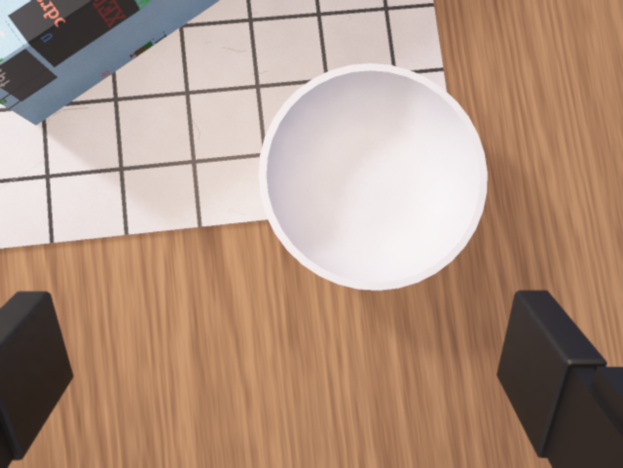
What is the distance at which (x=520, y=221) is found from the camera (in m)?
0.223

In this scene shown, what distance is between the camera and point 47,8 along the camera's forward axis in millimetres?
173

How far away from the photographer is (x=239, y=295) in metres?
0.214

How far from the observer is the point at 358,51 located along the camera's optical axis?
22.5 cm

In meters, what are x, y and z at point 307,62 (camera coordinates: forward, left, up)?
(0.224, 0.002, 0.080)

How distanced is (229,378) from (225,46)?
15.1 cm

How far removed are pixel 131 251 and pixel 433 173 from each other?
0.139 meters

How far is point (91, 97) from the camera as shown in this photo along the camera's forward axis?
0.713 ft

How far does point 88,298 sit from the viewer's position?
21.1 centimetres

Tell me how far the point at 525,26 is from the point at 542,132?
0.053m

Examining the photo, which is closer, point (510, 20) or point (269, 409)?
point (269, 409)

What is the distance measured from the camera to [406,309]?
21.6cm

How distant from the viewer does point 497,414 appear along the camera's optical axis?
214mm

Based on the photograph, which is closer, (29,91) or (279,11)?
(29,91)

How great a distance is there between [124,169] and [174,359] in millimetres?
87

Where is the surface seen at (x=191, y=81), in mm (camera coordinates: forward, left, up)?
(220, 55, 70)

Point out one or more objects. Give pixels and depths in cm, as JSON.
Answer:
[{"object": "bowl", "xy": [373, 176], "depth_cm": 21.6}]
